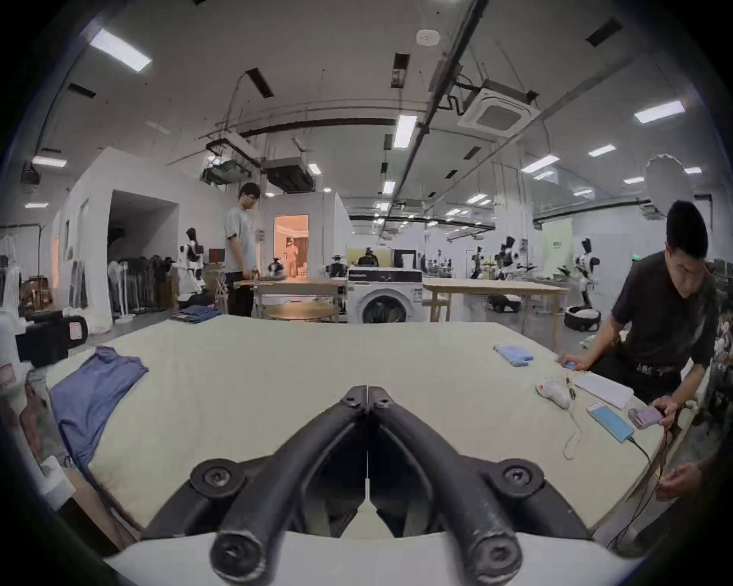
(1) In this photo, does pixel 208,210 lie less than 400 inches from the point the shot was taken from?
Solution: Yes
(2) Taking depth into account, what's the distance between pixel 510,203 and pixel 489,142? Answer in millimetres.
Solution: Looks like 2229 millimetres.
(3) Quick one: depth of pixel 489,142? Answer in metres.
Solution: The camera is 5.289 metres from pixel 489,142.
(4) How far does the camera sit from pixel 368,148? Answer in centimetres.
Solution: It's about 656.5 centimetres away.
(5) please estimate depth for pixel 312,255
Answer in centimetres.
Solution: Estimated at 640.2 centimetres.
